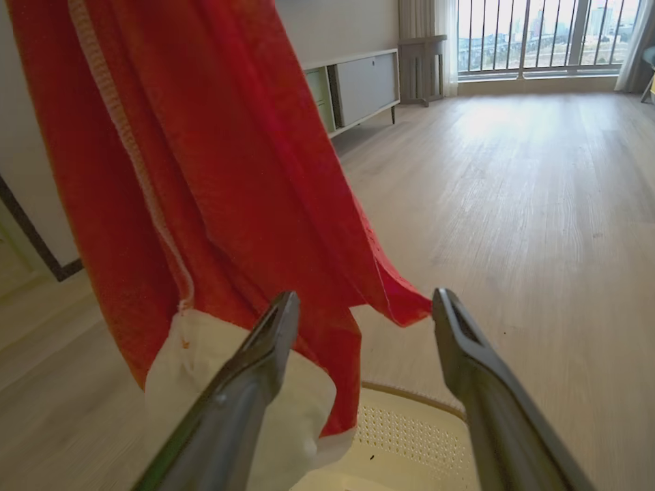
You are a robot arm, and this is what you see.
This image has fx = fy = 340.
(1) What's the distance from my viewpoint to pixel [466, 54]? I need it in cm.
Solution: Its depth is about 329.3 centimeters.
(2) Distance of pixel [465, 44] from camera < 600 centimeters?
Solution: Yes.
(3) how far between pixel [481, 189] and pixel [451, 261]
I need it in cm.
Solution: Best guess: 56.5 centimeters.
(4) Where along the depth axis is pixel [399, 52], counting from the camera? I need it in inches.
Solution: 123.9 inches, roughly.
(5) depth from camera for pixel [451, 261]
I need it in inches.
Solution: About 38.7 inches from the camera.
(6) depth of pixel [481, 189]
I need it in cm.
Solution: Maybe 137.8 centimeters.
